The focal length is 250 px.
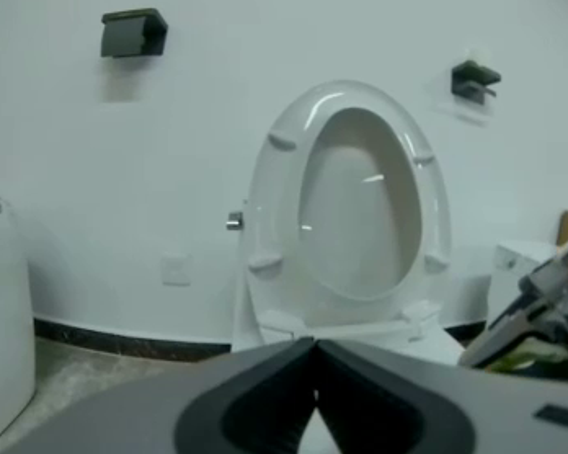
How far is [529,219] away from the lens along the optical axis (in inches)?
33.11

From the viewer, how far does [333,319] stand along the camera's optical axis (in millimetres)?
353

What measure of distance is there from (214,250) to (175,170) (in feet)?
0.865

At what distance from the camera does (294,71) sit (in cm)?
65.5

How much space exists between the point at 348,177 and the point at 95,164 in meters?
0.745

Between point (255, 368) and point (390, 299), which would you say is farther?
point (390, 299)

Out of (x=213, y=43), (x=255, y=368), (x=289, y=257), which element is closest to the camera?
(x=255, y=368)

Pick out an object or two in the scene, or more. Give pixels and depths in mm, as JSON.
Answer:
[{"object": "dark skirting strip", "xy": [129, 343], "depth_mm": 778}]

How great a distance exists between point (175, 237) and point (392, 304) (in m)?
0.629

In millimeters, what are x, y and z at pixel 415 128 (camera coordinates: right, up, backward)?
(240, 186, -399)

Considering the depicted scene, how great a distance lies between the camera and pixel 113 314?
760mm

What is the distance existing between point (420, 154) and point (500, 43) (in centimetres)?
97.6

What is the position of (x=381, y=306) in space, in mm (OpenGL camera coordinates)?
(149, -124, -351)

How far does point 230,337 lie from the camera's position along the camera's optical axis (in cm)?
80.8

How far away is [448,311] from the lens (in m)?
0.887

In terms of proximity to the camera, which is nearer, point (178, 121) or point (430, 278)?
point (430, 278)

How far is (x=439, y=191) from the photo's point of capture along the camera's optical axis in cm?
38.4

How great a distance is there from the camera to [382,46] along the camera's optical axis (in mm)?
654
